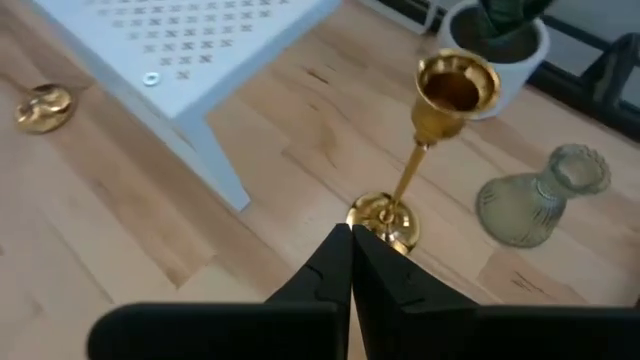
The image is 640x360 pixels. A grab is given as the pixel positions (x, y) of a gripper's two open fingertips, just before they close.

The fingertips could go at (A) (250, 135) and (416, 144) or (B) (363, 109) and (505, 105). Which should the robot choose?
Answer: B

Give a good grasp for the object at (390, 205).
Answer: [[386, 94], [499, 138]]

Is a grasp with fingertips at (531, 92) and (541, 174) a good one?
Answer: No

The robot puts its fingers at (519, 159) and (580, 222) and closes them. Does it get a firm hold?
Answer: Yes

